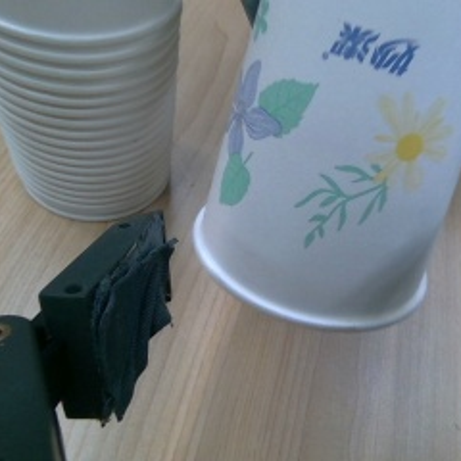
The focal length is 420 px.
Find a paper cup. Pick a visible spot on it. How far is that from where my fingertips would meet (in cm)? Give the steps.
Where the fingertips would meet: at (319, 238), depth ≈ 11.2 cm
Paper cup: at (365, 72), depth ≈ 7.9 cm
Ahead = object depth − fingertip depth = 7.9 − 11.2 = -3.3 cm
Right of the fingertips ≈ 0.6 cm
Down from the fingertips ≈ -3.2 cm
Total distance = √(ahead² + right² + down²) = √((-3.3)² + 0.6² + (-3.2)²) = 4.6 cm
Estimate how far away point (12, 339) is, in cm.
6.4
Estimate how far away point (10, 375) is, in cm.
5.7
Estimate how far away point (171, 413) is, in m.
0.167
